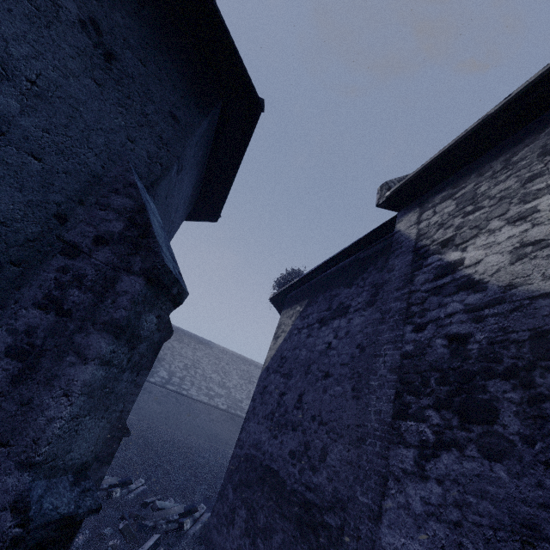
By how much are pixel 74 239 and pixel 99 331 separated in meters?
1.01

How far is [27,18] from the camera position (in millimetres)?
2416

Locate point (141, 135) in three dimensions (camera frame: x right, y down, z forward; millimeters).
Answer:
(-1621, -1694, 3336)

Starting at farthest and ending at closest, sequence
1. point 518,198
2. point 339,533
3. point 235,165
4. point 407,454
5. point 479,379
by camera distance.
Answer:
point 235,165
point 339,533
point 518,198
point 407,454
point 479,379

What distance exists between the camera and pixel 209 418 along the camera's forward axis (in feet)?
81.8

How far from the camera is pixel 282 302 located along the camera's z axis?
34.9 feet

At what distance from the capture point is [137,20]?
10.6 ft

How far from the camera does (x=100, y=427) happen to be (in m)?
2.29

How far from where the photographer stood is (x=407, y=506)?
2.32 meters

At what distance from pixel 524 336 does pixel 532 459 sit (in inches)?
33.3

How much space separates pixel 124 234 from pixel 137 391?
12.2 feet

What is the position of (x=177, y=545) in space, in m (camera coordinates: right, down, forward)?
(-2.14, 5.94, 6.05)

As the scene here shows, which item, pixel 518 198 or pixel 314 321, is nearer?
pixel 518 198

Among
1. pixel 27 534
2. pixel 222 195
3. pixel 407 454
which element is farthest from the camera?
pixel 222 195

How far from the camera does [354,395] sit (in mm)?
4578

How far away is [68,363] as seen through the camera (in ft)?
6.90

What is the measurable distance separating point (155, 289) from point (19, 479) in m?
1.53

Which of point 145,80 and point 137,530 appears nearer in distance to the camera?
point 145,80

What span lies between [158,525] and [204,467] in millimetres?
8733

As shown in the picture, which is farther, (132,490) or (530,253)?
(132,490)

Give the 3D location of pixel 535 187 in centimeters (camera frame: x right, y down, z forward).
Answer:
(251, -84, 264)

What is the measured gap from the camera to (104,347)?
2170mm

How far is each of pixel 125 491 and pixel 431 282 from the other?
9251mm
